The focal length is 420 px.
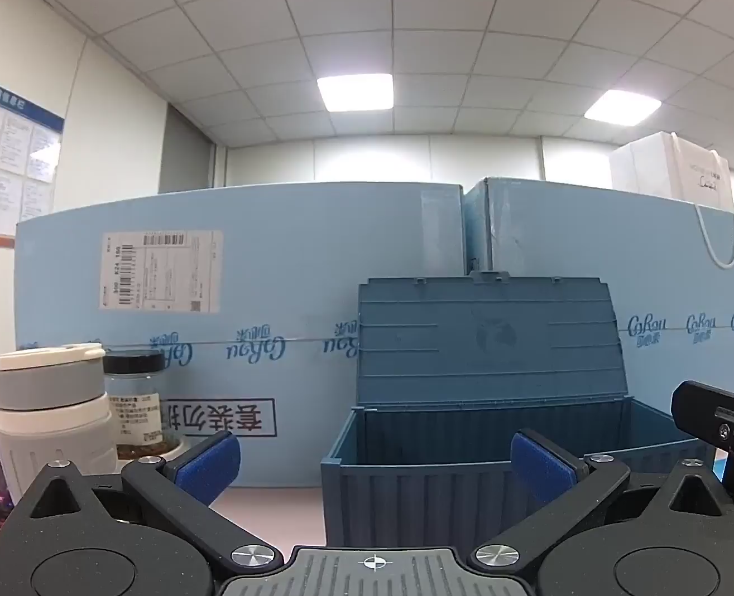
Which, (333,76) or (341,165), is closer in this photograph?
(333,76)

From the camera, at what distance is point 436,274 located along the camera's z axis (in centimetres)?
35.7

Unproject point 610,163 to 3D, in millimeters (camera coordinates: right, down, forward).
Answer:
(318, -184, 462)

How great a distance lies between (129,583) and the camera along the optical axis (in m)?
0.042

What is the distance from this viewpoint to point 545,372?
0.274 m

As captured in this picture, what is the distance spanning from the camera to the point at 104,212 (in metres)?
0.337

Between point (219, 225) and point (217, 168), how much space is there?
4.059 m

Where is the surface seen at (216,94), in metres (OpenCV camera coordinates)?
(-1.213, -1.671, 2.947)

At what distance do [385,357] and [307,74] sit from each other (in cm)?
308.0

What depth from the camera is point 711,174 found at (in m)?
0.375

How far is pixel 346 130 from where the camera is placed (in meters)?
3.874

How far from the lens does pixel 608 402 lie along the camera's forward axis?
25.7 centimetres

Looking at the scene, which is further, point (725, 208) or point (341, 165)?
point (341, 165)

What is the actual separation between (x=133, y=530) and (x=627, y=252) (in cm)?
41.3

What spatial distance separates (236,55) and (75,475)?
9.976 feet

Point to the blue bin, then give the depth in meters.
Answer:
(487, 466), 0.165 meters

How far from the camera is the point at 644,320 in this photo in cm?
33.8
